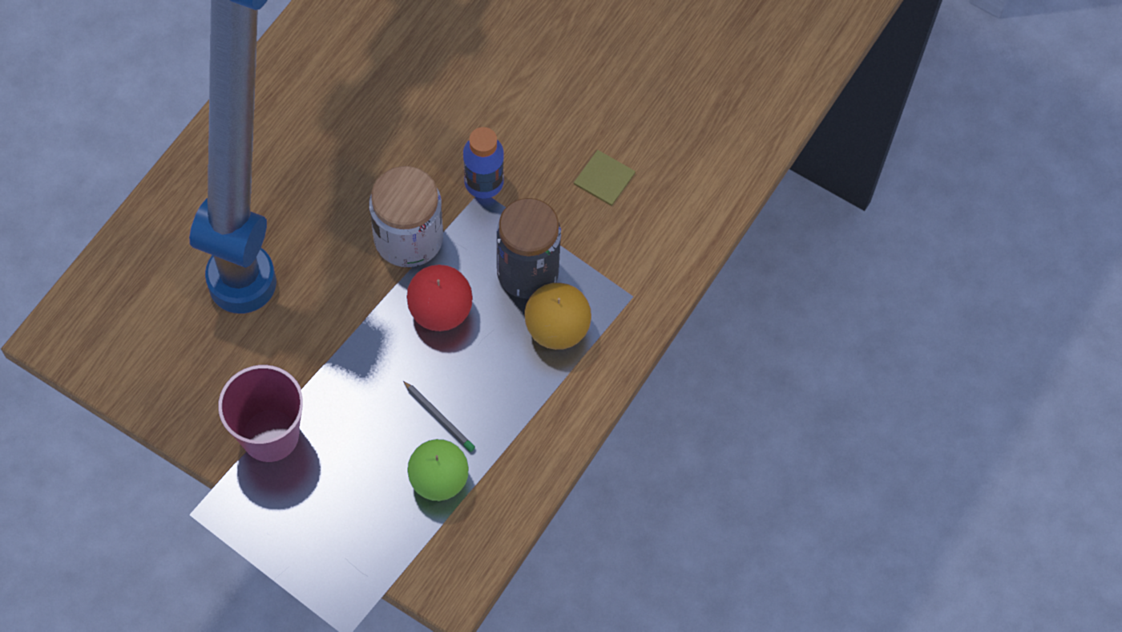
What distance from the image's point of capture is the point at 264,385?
2.082m

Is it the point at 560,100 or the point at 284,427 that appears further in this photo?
the point at 560,100

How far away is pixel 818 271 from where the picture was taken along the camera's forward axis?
10.207 feet

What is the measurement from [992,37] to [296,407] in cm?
166.9

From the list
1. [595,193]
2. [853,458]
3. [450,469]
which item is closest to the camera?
[450,469]

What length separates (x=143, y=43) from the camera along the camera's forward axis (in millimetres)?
3252

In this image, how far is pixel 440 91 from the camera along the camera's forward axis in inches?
90.52

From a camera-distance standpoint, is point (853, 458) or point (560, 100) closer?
point (560, 100)

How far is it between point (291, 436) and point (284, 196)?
321 millimetres

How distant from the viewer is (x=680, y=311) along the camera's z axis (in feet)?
7.185

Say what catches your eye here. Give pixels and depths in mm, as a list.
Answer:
- jar (527, 247): 2085 mm

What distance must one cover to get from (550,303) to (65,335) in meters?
0.528

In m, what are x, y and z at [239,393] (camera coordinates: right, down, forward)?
(-0.334, 0.080, 2.071)

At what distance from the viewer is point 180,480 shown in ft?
9.648

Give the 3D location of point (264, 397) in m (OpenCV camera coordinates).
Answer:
(-0.313, 0.086, 2.102)

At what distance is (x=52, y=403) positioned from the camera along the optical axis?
298.7 centimetres

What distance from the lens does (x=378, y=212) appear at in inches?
83.28

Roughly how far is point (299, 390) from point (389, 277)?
8.27 inches
